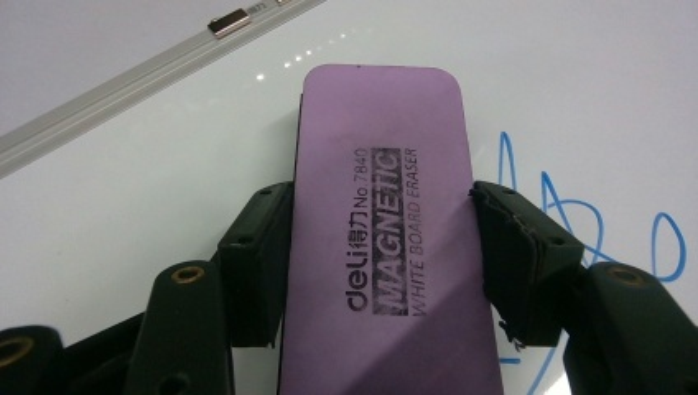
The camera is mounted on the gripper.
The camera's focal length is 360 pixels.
So how far away from us is the spot at (320, 333) in this picture? A rough figure will do. Tell me briefly. 8cm from the camera.
Quick check: how far is the spot at (320, 333) from the spot at (335, 163)? A rough figure will do. Answer in a sentence. It comes to 4cm.
Identify whichever of the spot at (335, 163) and the spot at (221, 101) lies farther from the camera. Answer in a sentence. The spot at (221, 101), it's more distant.
What's the camera's distance to the spot at (79, 30)? A rough figure will do. Tell me briefly. Close to 18cm.
Please verify whether the lens is less than 30cm from the spot at (198, 211). yes
How far does the camera sit from the spot at (453, 193)? A rough figure will do. Answer in a sentence. I'd say 9cm.
Guess how far the spot at (41, 203) is from the lens. A rough figure will do. Answer in a sentence. It's roughly 13cm from the lens.
